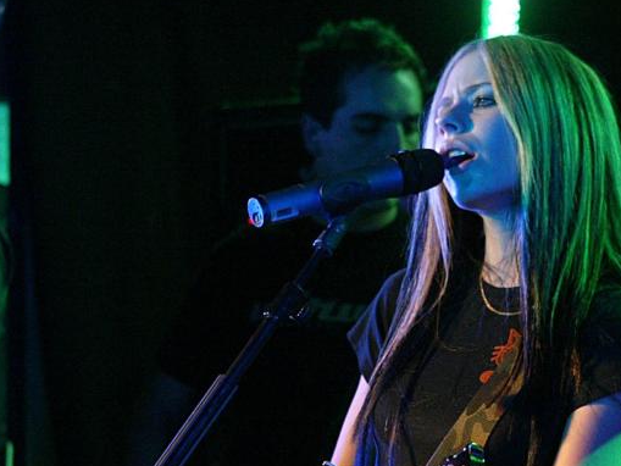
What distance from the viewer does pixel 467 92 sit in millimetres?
2673

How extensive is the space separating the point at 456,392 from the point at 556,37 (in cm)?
297

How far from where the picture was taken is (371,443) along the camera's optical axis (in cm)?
272

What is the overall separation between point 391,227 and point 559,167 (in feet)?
5.26

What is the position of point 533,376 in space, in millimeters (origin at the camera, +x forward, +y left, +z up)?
(2497, -317, -204)

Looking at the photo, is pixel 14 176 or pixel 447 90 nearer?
pixel 447 90

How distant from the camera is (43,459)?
17.9 feet

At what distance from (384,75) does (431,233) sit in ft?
4.84

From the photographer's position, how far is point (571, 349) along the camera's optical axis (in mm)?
2493

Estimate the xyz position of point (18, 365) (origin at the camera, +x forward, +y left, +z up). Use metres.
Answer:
(5.40, 0.88, -0.40)

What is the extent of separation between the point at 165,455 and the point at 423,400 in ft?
1.34

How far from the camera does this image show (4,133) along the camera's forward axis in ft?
17.7

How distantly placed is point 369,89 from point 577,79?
1594 millimetres

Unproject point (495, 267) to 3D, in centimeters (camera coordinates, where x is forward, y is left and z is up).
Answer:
(269, -28, -5)

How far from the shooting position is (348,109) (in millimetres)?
4263

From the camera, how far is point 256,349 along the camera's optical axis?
2.75m

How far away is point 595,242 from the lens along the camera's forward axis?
2621 millimetres

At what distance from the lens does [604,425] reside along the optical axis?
2.43m

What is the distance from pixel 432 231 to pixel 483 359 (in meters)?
0.31
